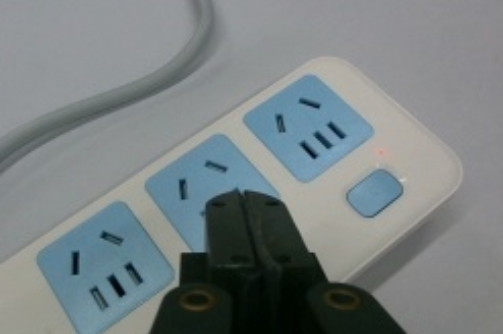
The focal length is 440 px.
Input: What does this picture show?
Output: A dark gripper is positioned over a white power strip with blue sockets, with a grey cable lying on the pale surface behind it.
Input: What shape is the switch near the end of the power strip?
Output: A rounded rectangle
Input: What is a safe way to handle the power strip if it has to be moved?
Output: Grip its outer casing, avoiding the slots
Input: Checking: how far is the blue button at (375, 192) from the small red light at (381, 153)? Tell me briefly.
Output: I get 15 mm.
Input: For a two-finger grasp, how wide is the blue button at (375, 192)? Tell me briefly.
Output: 11 mm, roughly.
